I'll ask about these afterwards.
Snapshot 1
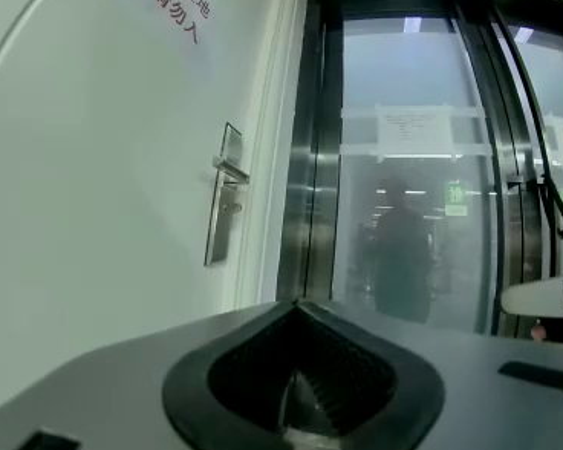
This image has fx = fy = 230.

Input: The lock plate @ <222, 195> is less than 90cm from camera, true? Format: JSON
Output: {"value": true}
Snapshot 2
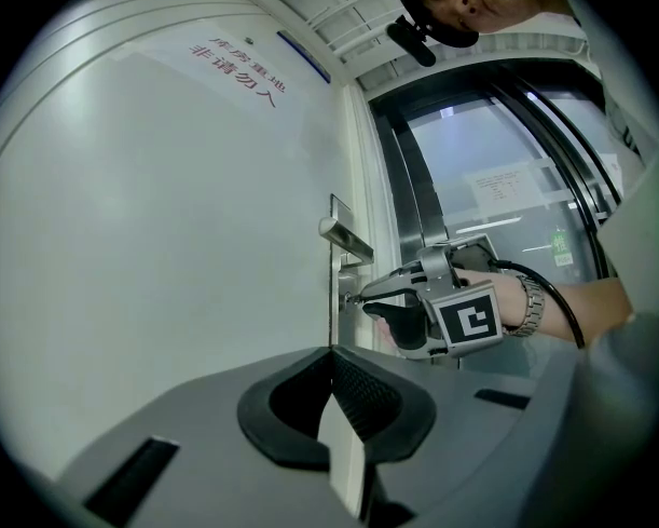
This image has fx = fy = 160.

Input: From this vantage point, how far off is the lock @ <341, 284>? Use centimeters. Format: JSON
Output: {"value_cm": 25.9}
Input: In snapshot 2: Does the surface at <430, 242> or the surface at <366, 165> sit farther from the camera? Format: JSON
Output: {"value": "surface at <430, 242>"}
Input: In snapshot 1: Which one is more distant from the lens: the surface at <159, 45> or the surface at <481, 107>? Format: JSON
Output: {"value": "surface at <481, 107>"}
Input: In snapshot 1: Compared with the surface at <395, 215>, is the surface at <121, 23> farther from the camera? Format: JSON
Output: {"value": false}
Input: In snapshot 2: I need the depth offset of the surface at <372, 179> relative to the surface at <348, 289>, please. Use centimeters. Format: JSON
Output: {"value_cm": 13.3}
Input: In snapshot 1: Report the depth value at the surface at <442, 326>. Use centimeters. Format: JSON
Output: {"value_cm": 72.6}
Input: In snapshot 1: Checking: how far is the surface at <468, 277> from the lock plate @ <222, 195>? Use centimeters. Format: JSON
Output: {"value_cm": 87.9}
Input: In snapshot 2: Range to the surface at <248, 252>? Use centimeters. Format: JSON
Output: {"value_cm": 15.4}
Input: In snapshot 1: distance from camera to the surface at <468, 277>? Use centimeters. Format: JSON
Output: {"value_cm": 70.7}
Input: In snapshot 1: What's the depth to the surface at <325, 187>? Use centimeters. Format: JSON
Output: {"value_cm": 91.0}
